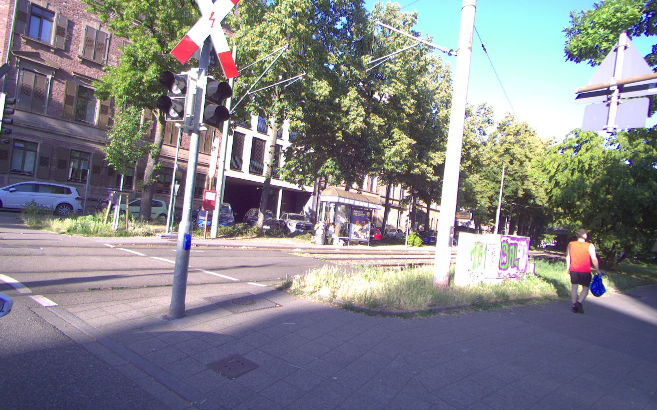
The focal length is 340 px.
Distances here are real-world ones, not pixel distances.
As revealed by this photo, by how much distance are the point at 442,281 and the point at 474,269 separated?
3.91 feet

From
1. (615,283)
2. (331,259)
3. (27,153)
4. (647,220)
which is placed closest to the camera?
(331,259)

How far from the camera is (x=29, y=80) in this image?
19.7 metres

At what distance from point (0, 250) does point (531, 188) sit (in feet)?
144

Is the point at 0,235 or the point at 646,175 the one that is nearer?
the point at 0,235

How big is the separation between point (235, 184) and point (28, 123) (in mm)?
18262

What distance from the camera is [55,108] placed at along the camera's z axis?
2076 centimetres

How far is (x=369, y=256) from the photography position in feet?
55.7

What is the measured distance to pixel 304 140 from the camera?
67.8 feet

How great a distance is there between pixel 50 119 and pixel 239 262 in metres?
19.8

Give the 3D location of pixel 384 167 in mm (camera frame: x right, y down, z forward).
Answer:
(3095, -2547, 19019)

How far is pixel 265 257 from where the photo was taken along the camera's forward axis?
35.8 ft

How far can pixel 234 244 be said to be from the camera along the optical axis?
1304 centimetres

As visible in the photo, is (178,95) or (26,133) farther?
(26,133)

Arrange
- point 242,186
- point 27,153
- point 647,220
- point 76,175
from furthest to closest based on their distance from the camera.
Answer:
point 242,186 → point 76,175 → point 27,153 → point 647,220

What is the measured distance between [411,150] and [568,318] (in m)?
13.6

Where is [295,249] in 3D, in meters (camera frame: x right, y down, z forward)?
(-1.46, 1.43, 14.27)

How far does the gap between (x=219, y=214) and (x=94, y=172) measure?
13.6 meters

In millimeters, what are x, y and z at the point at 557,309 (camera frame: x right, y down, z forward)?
(5227, 2104, 7739)

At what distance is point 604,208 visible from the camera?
811 inches

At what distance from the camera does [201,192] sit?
100 ft

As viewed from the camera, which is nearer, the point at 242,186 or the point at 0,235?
the point at 0,235

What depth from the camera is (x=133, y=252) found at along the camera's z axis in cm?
882
